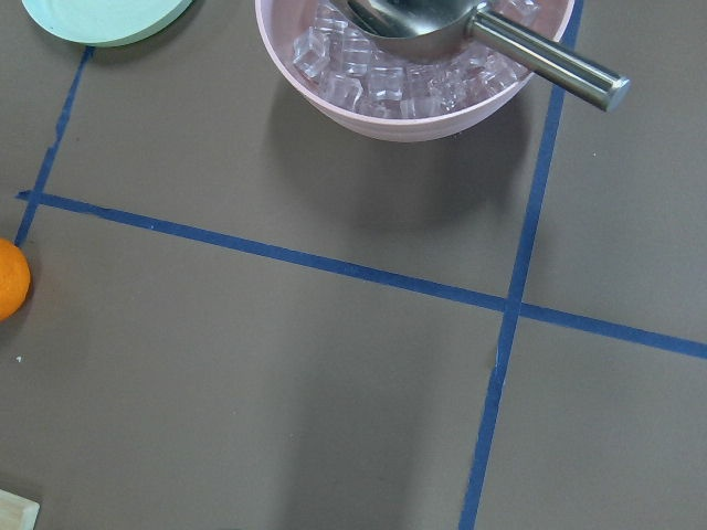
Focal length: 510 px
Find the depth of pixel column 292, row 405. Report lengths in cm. About 37.5 cm from the camera.
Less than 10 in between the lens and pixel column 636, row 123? No.
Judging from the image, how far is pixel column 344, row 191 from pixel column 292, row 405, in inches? Around 6.6 in, point to point.
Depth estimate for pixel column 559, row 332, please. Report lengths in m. It's 0.360 m away.
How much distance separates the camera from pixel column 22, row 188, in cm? 43.9 cm, roughly.
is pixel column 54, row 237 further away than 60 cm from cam No.
